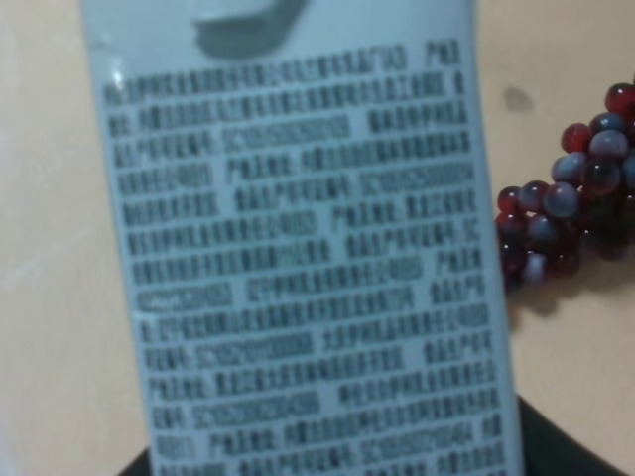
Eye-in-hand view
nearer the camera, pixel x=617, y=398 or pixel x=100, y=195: pixel x=617, y=398
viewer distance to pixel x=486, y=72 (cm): 38.9
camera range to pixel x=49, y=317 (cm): 39.6
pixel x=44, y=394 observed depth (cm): 37.6
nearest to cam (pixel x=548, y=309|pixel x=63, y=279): pixel x=548, y=309
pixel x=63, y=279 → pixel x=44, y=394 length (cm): 7.6
